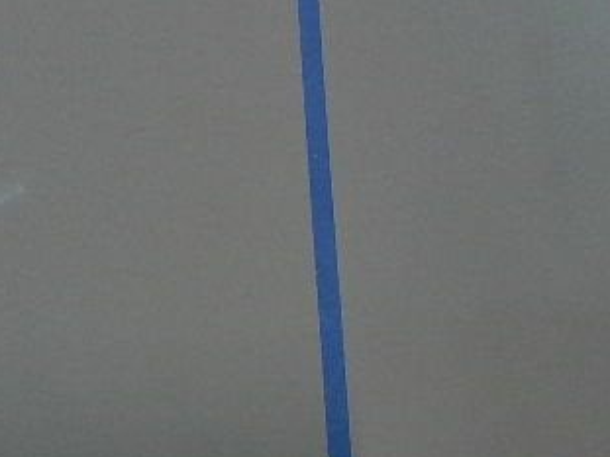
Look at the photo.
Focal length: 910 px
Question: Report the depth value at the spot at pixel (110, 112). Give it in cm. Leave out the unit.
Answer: 37.5

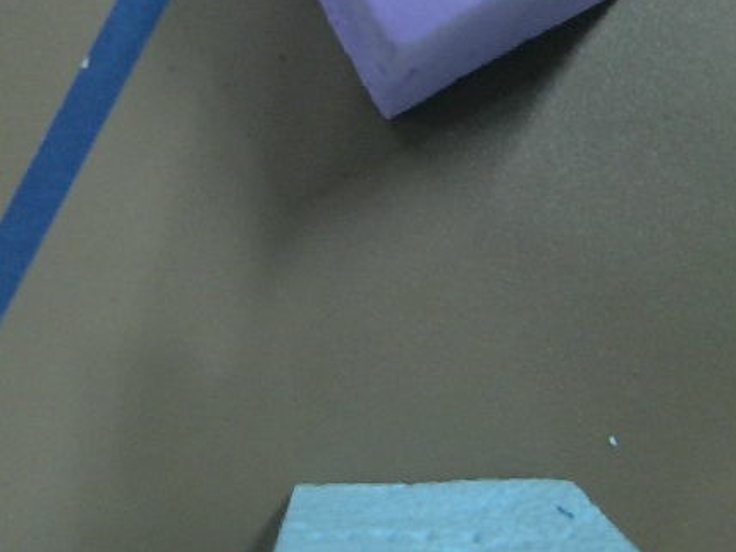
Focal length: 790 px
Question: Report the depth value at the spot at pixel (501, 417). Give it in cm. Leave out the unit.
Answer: 16.8

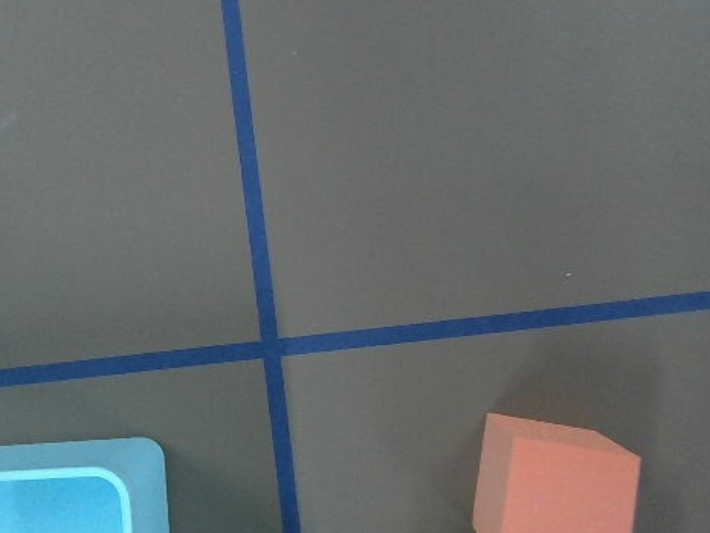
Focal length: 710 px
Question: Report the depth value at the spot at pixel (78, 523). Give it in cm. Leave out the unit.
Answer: 35.0

